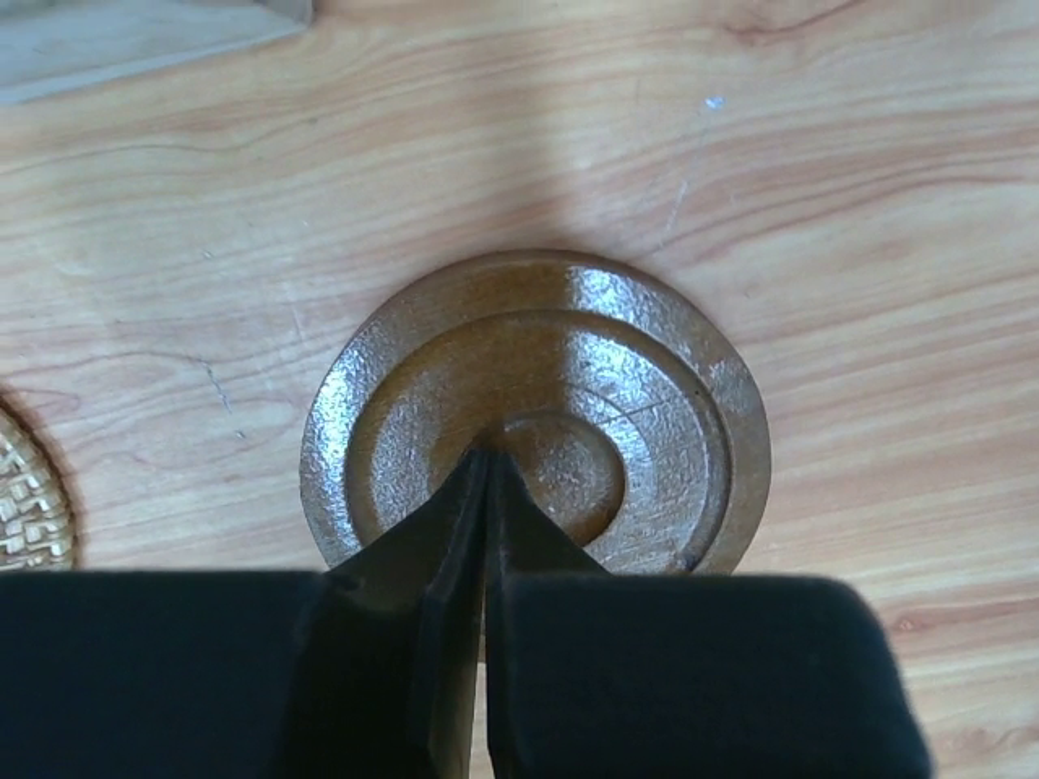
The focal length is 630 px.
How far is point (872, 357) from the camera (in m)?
0.147
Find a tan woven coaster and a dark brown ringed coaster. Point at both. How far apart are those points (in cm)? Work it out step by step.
Tan woven coaster: pixel (34, 507), depth ≈ 15.3 cm
Dark brown ringed coaster: pixel (625, 406), depth ≈ 14.5 cm
Offset across the image ≈ 14.5 cm
Depth offset = 15.3 - 14.5 = 0.8 cm
Straight-line distance = sqrt(offset across the image^2 + depth offset^2) = sqrt(14.5^2 + 0.8^2) = 14.5 cm
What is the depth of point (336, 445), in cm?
14.9
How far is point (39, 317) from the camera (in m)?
0.140
